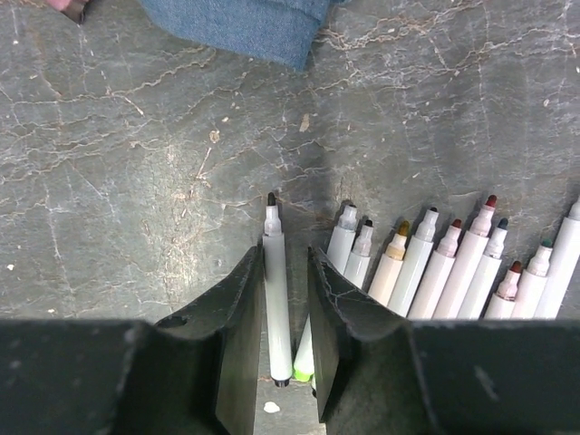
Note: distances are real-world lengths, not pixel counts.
pixel (x=403, y=92) distance from pixel (x=410, y=189) = 4cm
3D dist pixel (x=5, y=173) to pixel (x=91, y=123) = 4cm
distance camera to pixel (x=91, y=123) = 14cm
pixel (x=403, y=92) distance to camera = 14cm
distance from camera to pixel (x=120, y=261) = 15cm
